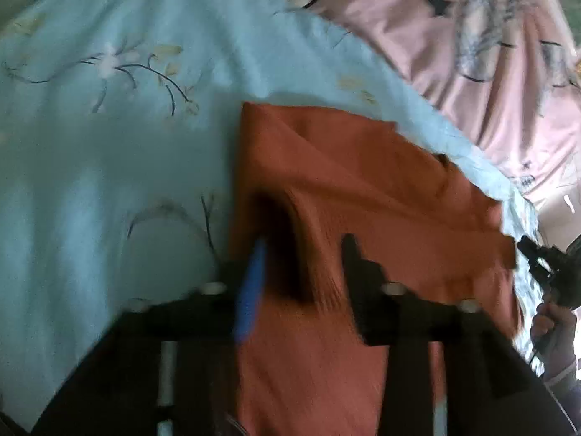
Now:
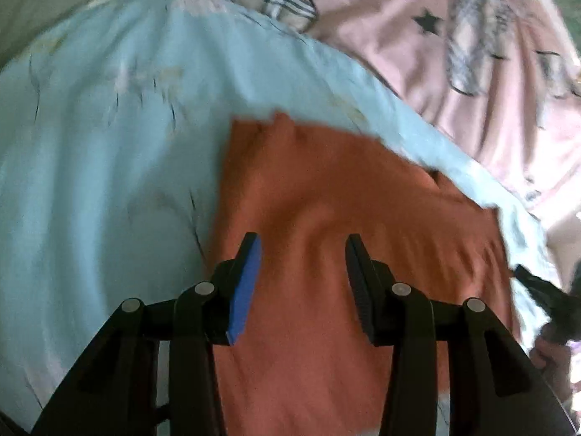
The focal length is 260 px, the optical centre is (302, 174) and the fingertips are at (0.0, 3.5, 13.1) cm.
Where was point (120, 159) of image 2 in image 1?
[111, 151]
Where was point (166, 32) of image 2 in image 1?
[159, 7]
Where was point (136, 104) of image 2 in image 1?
[127, 88]
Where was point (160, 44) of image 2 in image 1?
[153, 21]
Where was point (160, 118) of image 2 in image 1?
[157, 102]
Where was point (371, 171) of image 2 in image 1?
[384, 158]
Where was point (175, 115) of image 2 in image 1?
[174, 98]
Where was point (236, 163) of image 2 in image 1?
[248, 151]
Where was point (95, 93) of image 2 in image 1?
[78, 78]
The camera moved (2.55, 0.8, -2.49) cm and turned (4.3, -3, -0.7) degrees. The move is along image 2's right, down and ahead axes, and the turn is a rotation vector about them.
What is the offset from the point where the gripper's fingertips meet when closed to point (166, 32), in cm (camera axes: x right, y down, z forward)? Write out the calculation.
Match in image 1: (159, 7)
Lens distortion: too large to triangulate
Depth by eye ~ 23.0 cm
Right of the camera ~ -15.3 cm
Down from the camera ~ -15.9 cm
Offset = (right, down, depth) - fingertips = (-15.3, -15.9, 23.0) - (0.0, 3.5, 13.1) = (-15.3, -19.4, 9.9) cm
Between the fingers? no
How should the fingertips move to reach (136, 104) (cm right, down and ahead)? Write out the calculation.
Match in image 1: (127, 88)
Lens distortion: too large to triangulate
Depth by eye ~ 18.3 cm
Right of the camera ~ -14.2 cm
Down from the camera ~ -5.9 cm
Offset = (right, down, depth) - fingertips = (-14.2, -5.9, 18.3) - (0.0, 3.5, 13.1) = (-14.2, -9.4, 5.2) cm
Between the fingers? no
